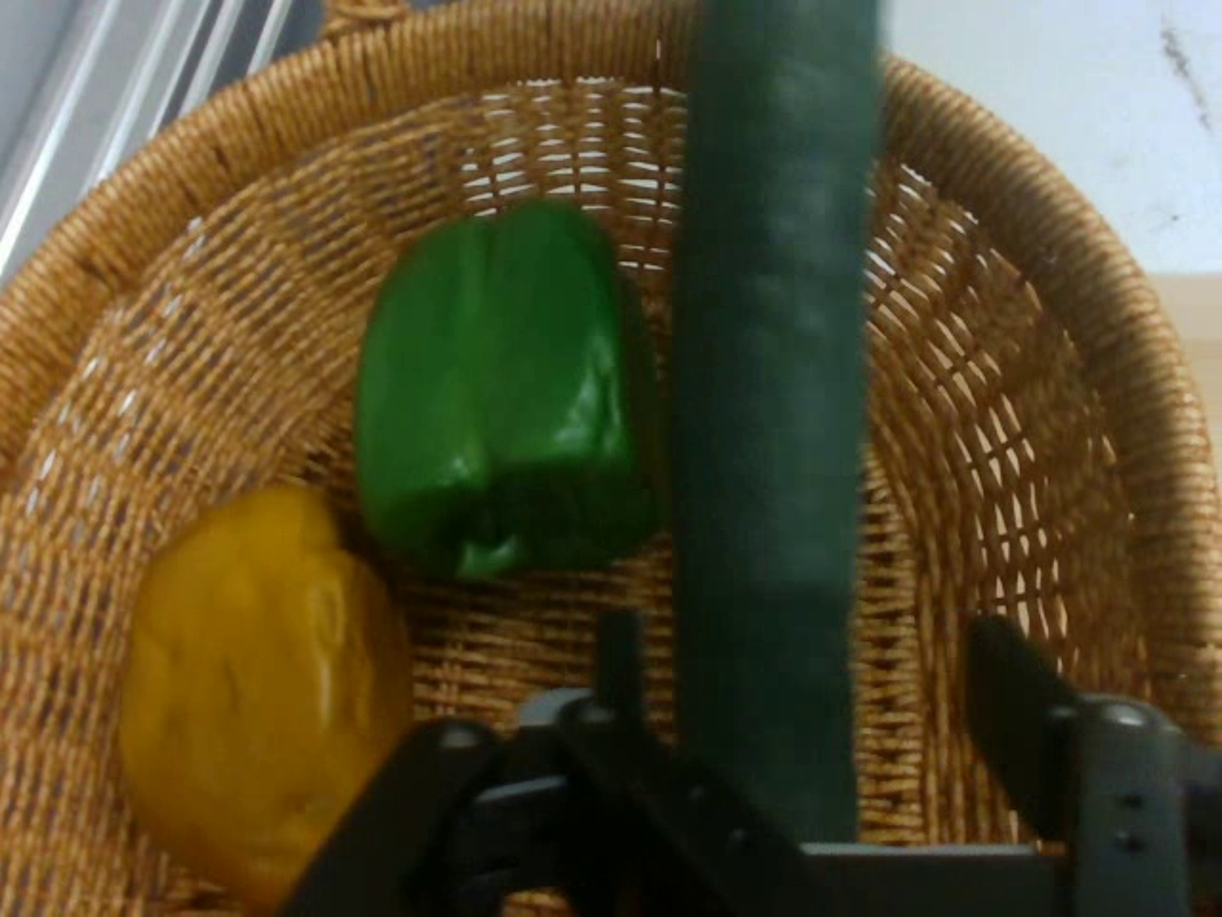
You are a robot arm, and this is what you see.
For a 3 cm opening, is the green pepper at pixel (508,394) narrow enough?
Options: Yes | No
No
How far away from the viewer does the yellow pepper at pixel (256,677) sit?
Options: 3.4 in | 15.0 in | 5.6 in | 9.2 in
9.2 in
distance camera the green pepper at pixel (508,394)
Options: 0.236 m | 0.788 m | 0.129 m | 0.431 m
0.236 m
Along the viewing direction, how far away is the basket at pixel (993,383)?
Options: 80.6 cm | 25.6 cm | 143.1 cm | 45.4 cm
25.6 cm
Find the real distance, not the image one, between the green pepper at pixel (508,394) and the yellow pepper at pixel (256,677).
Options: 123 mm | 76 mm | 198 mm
76 mm
